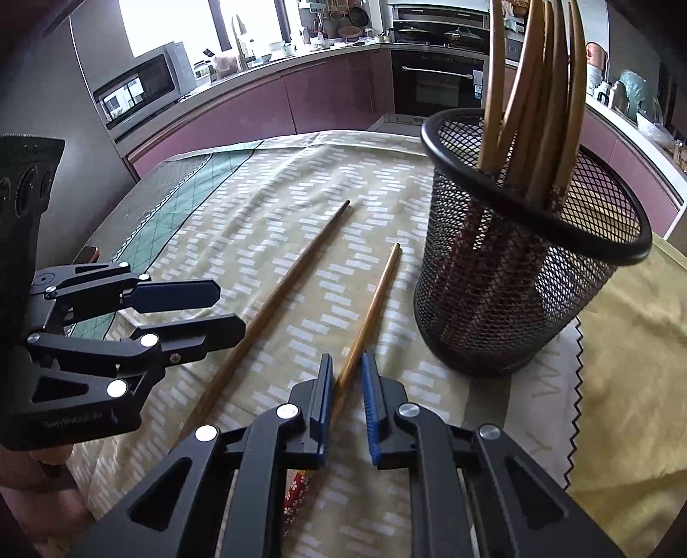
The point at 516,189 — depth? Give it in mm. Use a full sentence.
The estimated depth of the point at 516,189 from the camera is 86 mm.

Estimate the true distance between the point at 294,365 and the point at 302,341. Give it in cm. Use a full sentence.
The estimated distance from the point at 302,341 to the point at 294,365 is 1.5 cm.

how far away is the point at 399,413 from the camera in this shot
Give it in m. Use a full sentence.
Along the camera's viewing axis, the point at 399,413 is 0.078 m out.

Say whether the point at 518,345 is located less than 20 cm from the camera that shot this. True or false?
True

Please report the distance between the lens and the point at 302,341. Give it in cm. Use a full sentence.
Along the camera's viewing axis, the point at 302,341 is 14.2 cm out.

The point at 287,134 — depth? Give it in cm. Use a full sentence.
The point at 287,134 appears at a camera distance of 99.0 cm.

